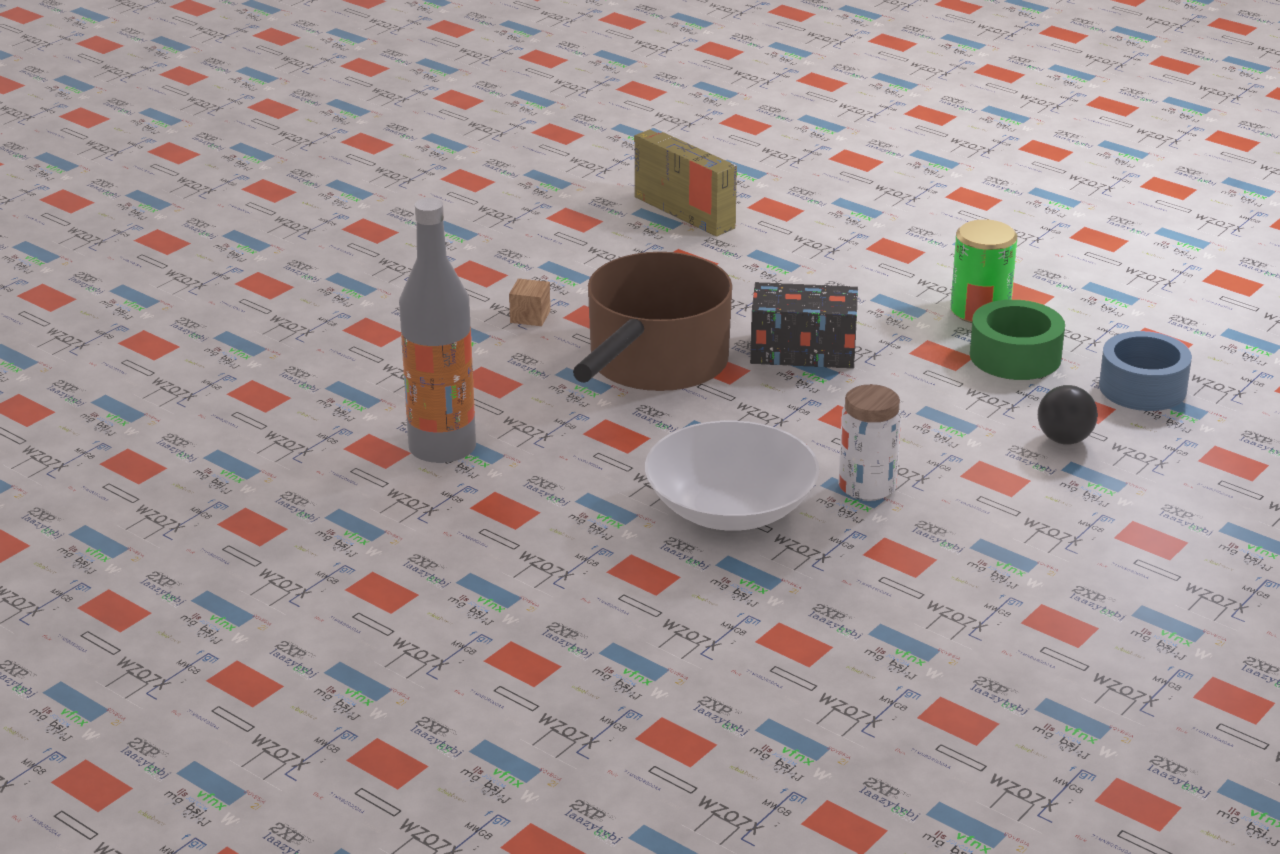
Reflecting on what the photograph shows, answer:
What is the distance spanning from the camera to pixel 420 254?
2.50 metres

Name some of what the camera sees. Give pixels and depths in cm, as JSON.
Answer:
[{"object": "pot", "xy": [658, 342], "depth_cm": 269.6}]

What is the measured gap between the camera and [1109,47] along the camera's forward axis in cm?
358.9

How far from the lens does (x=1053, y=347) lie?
9.002ft

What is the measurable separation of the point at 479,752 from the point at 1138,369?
94.7 centimetres

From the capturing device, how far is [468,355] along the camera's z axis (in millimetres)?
2558

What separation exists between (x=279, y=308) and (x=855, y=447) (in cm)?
80.4

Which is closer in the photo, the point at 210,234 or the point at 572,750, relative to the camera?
the point at 572,750

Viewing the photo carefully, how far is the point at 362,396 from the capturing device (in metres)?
2.72

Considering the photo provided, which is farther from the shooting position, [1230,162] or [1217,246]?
[1230,162]

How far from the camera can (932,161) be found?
3251 mm

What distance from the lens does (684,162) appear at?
10.016 ft

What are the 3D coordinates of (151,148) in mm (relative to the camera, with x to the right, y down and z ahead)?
(-686, -391, 3293)

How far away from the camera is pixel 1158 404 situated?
105.85 inches

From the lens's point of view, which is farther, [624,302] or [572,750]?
[624,302]

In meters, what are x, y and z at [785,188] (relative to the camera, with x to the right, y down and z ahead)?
(0.197, -0.324, 3.181)

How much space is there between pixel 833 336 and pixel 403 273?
1.904ft

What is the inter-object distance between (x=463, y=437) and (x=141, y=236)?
0.70 m
